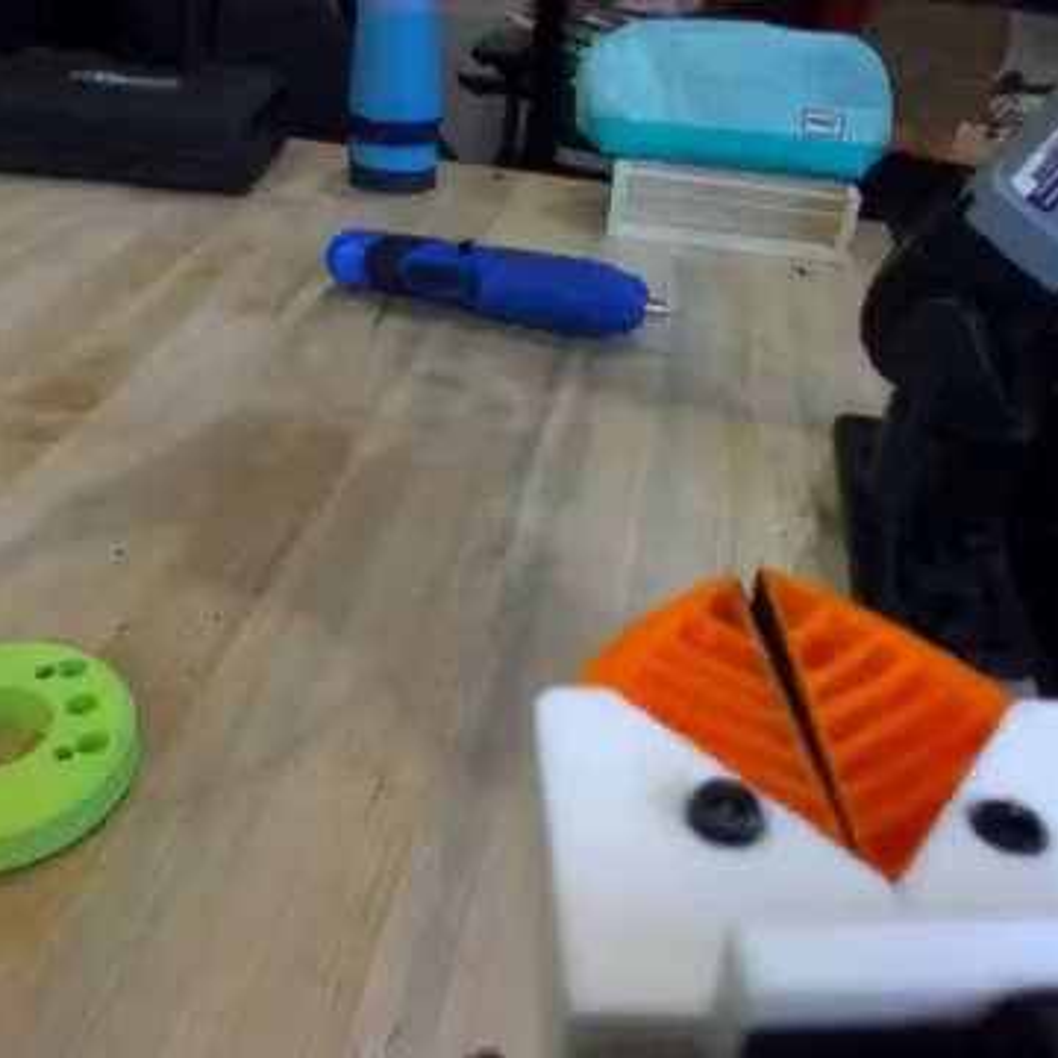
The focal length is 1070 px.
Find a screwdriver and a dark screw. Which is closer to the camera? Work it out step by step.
Screwdriver: at (568, 295), depth ≈ 64.5 cm
Dark screw: at (724, 806), depth ≈ 11.6 cm
Compare the depths: 11.6 < 64.5
Closer to the camera: dark screw
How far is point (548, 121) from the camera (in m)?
1.845
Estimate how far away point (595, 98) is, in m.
0.805
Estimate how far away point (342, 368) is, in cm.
60.8
